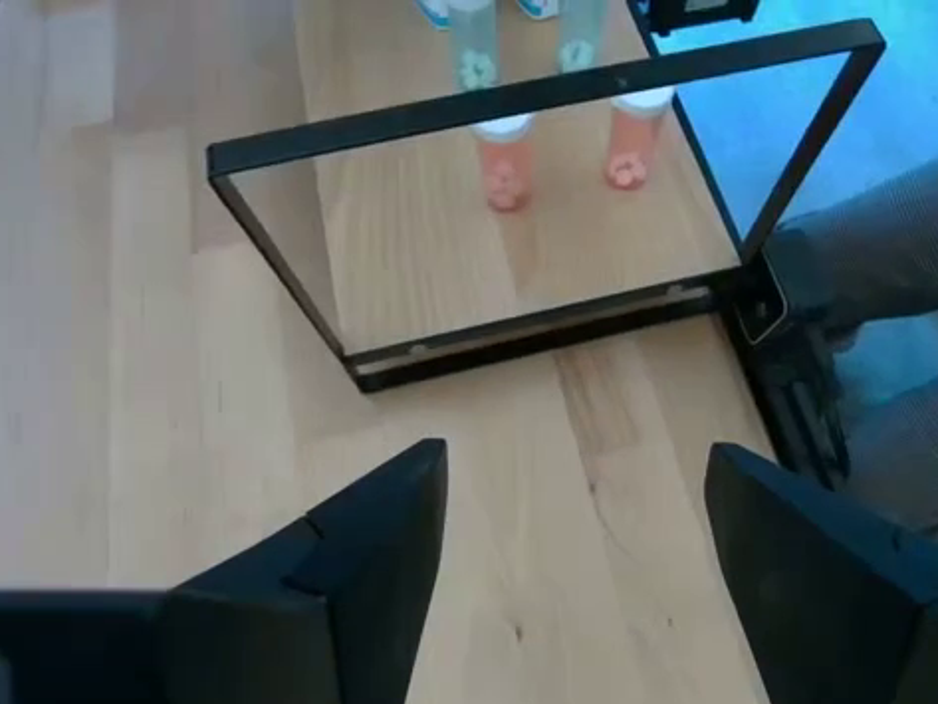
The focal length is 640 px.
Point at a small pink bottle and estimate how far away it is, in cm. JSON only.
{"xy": [504, 145], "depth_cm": 28.2}
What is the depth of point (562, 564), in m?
0.304
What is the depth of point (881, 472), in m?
0.346
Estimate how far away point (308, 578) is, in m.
0.061
